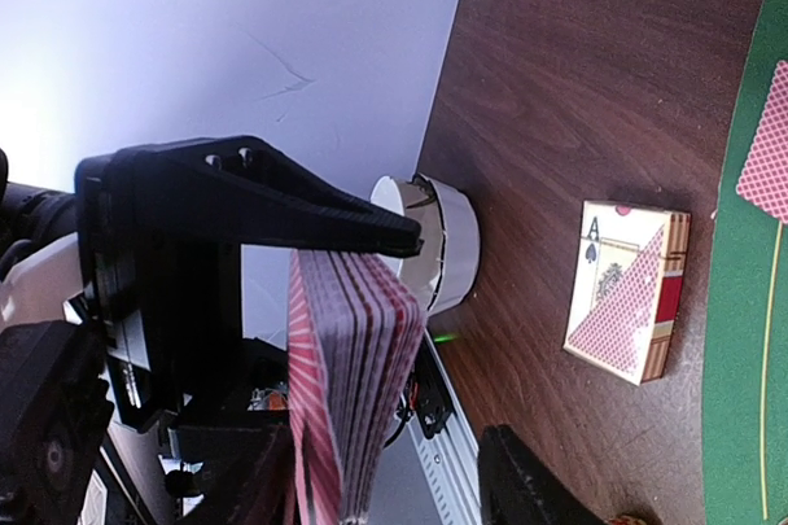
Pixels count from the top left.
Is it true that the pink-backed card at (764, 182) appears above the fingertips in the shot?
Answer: Yes
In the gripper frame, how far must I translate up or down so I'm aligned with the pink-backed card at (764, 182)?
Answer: Up: 4.5 cm
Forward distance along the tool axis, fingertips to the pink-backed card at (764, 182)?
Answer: 6.9 cm
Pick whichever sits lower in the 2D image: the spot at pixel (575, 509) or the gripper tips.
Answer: The spot at pixel (575, 509)
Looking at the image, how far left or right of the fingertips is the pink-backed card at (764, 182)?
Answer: Right: 16.1 cm
